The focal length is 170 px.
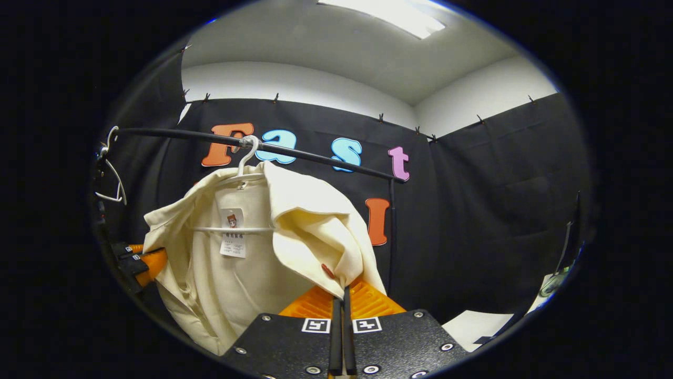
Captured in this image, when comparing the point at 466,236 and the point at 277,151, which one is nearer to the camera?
the point at 277,151

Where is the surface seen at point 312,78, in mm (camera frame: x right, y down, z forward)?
(-310, -1605, 1595)

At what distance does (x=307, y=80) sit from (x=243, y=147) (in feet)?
6.39

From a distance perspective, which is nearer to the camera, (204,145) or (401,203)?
(204,145)

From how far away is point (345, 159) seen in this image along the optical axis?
104.0 cm

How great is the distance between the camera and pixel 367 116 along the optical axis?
1.21 meters

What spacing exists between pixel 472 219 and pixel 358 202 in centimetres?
82.6

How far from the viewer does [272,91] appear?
138.1 centimetres

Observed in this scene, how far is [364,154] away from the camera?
43.07 inches

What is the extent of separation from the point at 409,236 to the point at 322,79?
7.079 ft

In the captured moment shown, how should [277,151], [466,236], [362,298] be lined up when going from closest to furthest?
[362,298] < [277,151] < [466,236]

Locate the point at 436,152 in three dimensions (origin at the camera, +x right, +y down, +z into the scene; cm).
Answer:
(89.2, -41.7, 129.3)

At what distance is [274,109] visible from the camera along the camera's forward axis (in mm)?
951

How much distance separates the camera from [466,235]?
87.7 cm

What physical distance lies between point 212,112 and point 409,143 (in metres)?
1.53

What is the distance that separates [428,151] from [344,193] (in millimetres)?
945

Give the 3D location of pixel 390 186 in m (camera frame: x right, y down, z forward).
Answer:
(0.162, -0.024, 0.493)

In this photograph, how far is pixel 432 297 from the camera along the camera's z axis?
2.923 feet

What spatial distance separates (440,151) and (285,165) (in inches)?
50.64

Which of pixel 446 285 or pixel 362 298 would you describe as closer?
pixel 362 298

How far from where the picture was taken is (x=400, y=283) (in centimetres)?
89.1

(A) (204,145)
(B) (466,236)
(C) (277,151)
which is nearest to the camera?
(C) (277,151)

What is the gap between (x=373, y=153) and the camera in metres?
1.11
